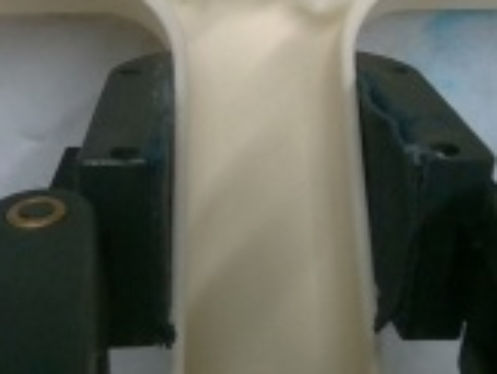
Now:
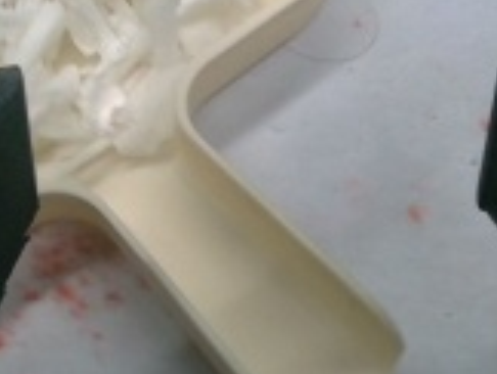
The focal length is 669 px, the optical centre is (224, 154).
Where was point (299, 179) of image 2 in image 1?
hidden
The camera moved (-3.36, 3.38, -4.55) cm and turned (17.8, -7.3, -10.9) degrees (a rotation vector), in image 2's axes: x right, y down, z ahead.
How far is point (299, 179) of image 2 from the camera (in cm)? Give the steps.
Match in image 1: hidden, so can't triangulate
Depth ≈ 15.2 cm
